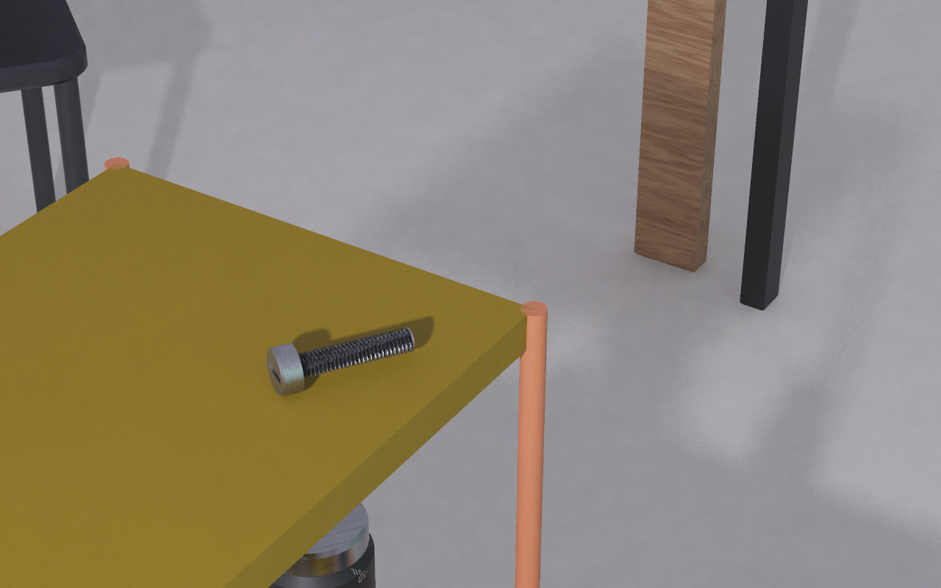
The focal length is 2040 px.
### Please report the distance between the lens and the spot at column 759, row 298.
roughly 2.674m

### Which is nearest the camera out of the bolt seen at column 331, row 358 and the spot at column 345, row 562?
the bolt seen at column 331, row 358

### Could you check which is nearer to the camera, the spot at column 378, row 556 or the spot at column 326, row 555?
the spot at column 326, row 555

